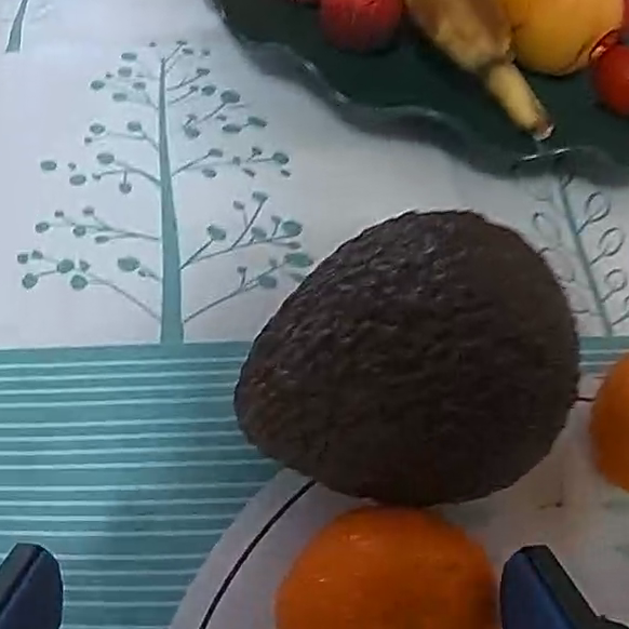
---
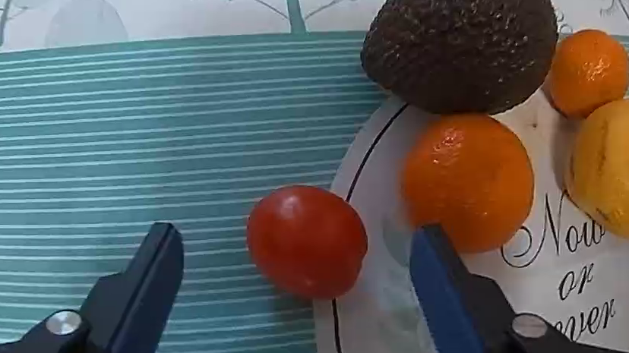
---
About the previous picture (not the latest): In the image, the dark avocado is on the right.
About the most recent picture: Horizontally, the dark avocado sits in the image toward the right.
